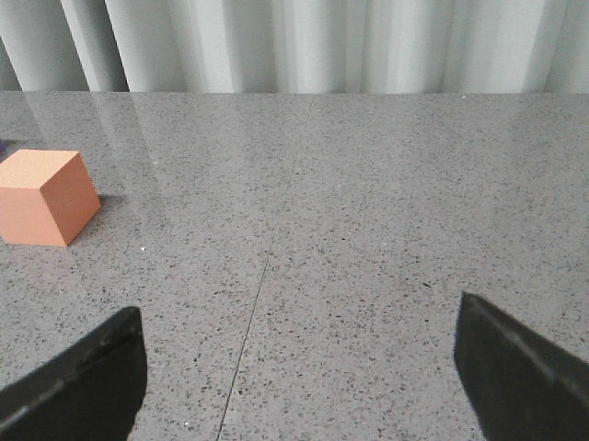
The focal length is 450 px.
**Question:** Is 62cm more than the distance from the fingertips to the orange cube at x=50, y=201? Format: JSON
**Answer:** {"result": true}

